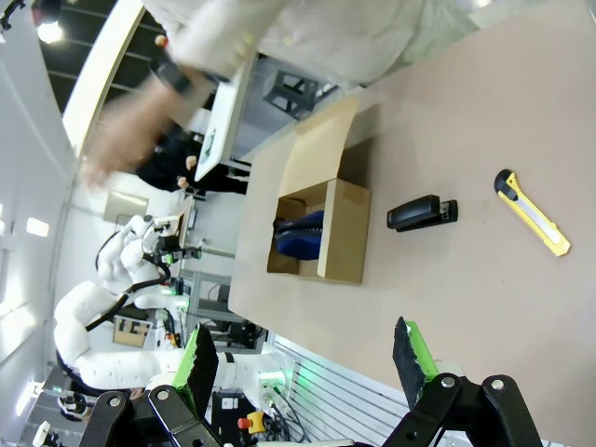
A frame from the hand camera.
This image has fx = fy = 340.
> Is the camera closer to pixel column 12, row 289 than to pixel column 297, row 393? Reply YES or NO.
NO.
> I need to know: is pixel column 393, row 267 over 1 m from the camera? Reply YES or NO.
NO.
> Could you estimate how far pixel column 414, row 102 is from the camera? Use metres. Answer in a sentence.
Pixel column 414, row 102 sits about 0.58 m away.
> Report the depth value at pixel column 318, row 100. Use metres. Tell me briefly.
Around 2.98 m.
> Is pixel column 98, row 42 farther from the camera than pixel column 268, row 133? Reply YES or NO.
YES.
